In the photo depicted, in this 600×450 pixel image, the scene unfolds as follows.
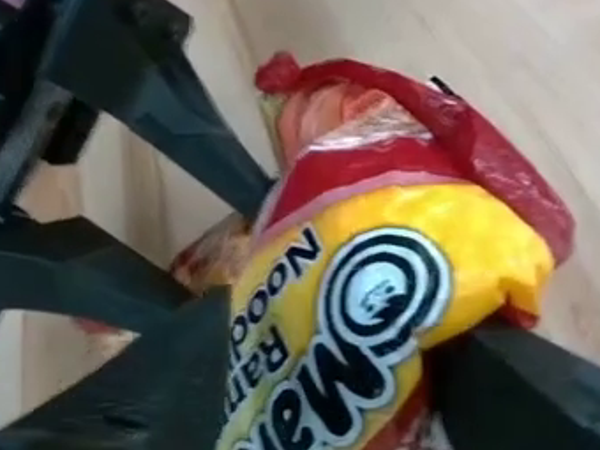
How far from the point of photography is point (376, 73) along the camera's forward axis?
0.398 feet

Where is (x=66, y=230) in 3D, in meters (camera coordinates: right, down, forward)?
(-0.067, 0.001, 0.162)

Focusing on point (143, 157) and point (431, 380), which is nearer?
point (431, 380)

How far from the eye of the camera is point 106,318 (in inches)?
5.99

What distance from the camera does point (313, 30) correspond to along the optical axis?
19.9cm

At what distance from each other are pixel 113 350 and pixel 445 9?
0.151 meters

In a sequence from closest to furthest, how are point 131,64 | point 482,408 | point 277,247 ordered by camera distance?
1. point 482,408
2. point 277,247
3. point 131,64

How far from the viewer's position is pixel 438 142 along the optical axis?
10.7 cm

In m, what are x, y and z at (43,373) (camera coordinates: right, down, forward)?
(-0.095, 0.055, 0.209)

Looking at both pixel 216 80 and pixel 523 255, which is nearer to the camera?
pixel 523 255

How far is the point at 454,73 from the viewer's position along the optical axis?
15.9 centimetres

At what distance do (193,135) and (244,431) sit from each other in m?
0.073

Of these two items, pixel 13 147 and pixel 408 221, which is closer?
pixel 408 221

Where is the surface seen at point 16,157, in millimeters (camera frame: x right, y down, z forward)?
(-76, -18, 152)

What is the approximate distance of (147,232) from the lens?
208 mm

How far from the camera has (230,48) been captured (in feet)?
0.733

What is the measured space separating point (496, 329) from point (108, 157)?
19.9 cm

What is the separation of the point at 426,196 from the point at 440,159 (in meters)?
0.013

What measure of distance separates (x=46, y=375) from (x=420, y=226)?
0.562ft

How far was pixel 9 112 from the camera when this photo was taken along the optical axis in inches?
5.67

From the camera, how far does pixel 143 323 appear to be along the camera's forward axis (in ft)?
0.499

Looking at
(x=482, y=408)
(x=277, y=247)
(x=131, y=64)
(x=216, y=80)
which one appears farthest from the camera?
(x=216, y=80)
